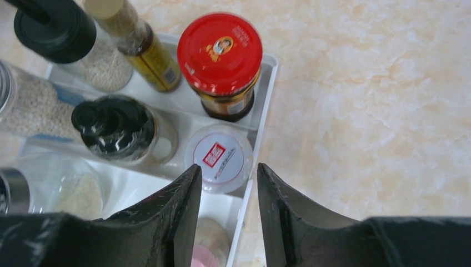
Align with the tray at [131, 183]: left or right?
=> With respect to the fingers, the tray is located on the left.
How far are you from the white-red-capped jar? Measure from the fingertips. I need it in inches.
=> Distance from the claw tips to the white-red-capped jar is estimated at 3.5 inches.
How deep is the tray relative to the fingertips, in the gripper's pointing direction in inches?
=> The gripper's remaining advance to be level with the tray is 2.8 inches.
